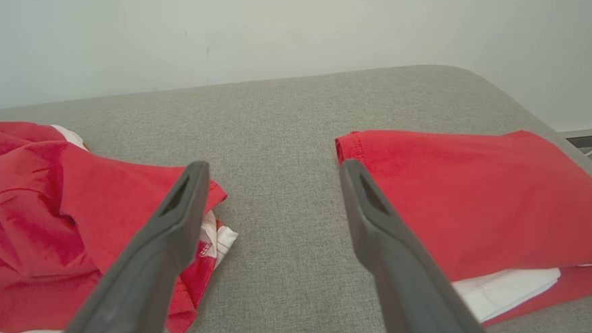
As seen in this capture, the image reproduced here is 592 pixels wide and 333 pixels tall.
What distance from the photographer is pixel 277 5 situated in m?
0.544

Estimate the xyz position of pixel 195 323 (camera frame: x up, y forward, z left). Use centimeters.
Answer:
(-10.1, 22.1, 6.4)

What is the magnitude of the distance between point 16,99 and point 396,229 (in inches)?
30.58

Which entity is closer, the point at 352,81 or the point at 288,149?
the point at 288,149

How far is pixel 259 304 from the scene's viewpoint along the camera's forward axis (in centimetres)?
22.9

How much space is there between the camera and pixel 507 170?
263 millimetres

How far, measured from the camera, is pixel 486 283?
21.8 cm

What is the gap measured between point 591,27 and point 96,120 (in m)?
0.888

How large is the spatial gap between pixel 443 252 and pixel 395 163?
8.2 centimetres

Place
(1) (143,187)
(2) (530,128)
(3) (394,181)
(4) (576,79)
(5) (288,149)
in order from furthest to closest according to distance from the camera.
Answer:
(4) (576,79) → (2) (530,128) → (5) (288,149) → (3) (394,181) → (1) (143,187)

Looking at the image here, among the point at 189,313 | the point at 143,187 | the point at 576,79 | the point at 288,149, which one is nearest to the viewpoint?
the point at 189,313

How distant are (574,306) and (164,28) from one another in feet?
2.031

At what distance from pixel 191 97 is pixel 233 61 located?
192mm

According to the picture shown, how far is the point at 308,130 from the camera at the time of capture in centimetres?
36.0

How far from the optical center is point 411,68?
51.1 cm

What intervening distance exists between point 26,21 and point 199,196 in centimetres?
65.0

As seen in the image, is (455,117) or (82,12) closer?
(455,117)

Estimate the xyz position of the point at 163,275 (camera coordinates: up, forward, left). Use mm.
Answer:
(-24, 73, 29)

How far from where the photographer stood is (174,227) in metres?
0.082

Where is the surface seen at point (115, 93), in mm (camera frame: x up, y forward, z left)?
(141, 614, 347)

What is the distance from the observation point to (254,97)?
16.82 inches

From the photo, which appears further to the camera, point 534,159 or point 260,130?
point 260,130

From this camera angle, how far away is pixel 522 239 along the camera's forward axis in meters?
0.225
